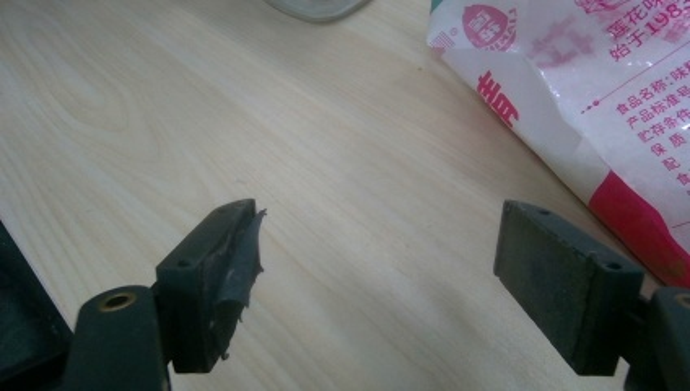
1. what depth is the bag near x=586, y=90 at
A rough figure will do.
5 in.
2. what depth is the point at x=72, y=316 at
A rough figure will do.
5 in.
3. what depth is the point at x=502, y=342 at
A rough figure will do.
5 in.
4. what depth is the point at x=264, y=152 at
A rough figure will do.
6 in.
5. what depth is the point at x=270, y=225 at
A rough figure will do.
6 in.
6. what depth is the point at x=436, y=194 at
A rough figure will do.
6 in.
